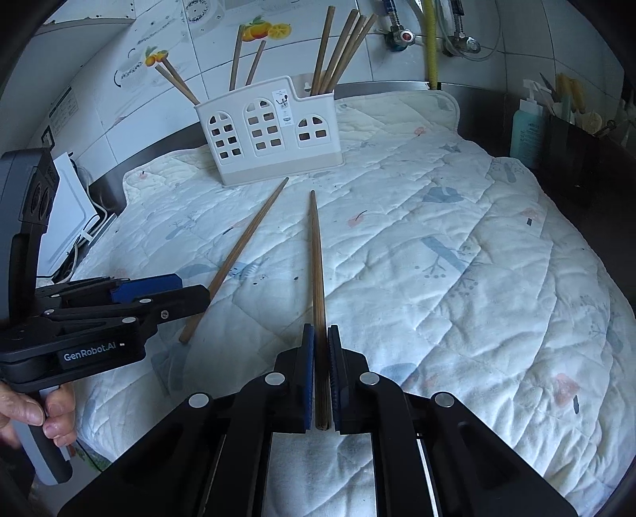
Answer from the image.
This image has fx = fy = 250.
Let me know the depth of the surface at (480, 283). (in cm) Format: JSON
=> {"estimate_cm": 13.6}
Estimate the real-world distance between the surface at (311, 77) and the surface at (238, 171). (in cm) Format: JSON
=> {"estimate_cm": 17.9}
The surface at (238, 171) is how far from the camera, in cm? Format: JSON
=> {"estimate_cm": 33.0}
I'm checking: the surface at (338, 438) further than 20 cm from the camera? Format: JSON
=> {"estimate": false}
Find the distance between the surface at (393, 96) and the surface at (296, 439). (in cm) Format: JSON
=> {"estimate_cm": 49.8}
What's the camera depth reading for the surface at (193, 376), in cm? Format: JSON
=> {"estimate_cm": 13.0}
Estimate how far the surface at (480, 283) lies from the surface at (193, 376) in the physical scene. (in cm) Format: JSON
=> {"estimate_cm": 19.6}
If I'm looking through this camera, how far away is the surface at (296, 439), in cm? Format: JSON
=> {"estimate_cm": 9.6}
